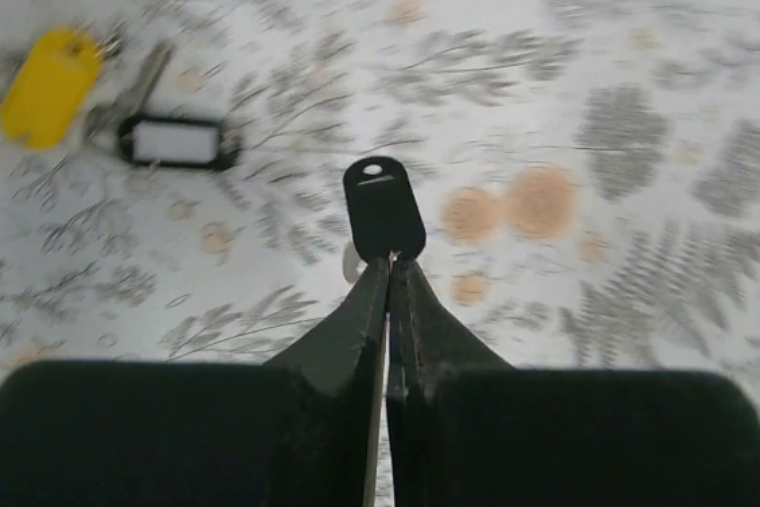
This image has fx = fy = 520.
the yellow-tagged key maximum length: 4.8 cm
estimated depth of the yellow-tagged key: 19.6 cm
